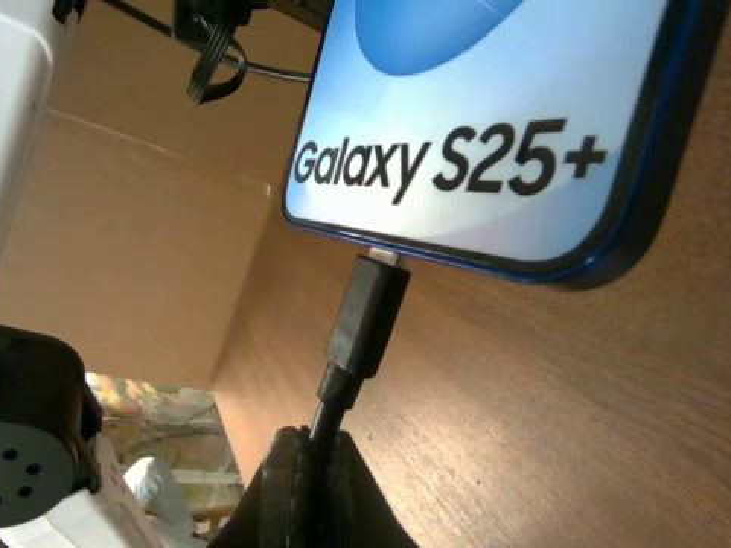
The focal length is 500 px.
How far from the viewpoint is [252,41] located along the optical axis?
28.96 inches

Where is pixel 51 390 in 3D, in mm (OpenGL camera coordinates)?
(-168, -62, -249)

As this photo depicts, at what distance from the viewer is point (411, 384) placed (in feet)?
1.441

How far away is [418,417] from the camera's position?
0.423 m

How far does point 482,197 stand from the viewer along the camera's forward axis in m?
0.064

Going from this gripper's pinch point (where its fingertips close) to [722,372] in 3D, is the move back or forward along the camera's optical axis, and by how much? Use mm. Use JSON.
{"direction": "forward", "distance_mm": 160}

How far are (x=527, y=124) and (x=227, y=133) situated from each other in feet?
2.628

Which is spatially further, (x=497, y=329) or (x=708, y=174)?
(x=497, y=329)

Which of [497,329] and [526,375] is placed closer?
[526,375]

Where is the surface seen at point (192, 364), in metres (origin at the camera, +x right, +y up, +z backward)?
(-0.317, -0.166, -0.882)

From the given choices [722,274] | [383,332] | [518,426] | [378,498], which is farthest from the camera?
[518,426]

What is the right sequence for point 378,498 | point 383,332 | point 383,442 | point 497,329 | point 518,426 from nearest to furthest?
1. point 378,498
2. point 383,332
3. point 518,426
4. point 497,329
5. point 383,442

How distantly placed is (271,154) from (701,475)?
2.394 ft

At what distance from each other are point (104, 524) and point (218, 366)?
24.61 inches

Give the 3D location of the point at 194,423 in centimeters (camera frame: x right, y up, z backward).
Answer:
(-78.7, -68.8, -220.5)

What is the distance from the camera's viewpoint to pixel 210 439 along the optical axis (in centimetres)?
225.6

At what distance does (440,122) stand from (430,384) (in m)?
0.369

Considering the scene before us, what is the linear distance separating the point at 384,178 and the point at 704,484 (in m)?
0.259

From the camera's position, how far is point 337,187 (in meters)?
0.090

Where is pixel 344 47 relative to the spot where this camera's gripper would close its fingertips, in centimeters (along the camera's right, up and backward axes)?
(0.4, 7.9, -0.3)

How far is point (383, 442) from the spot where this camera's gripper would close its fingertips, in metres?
0.379

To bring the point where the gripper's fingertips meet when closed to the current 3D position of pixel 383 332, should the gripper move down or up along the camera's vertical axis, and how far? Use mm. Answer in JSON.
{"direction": "up", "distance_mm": 24}

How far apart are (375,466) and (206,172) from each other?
556 millimetres

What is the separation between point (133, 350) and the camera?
2.731ft

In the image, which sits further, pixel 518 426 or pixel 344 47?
pixel 518 426

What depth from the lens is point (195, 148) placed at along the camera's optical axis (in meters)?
0.778

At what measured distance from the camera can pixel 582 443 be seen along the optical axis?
30.3 cm
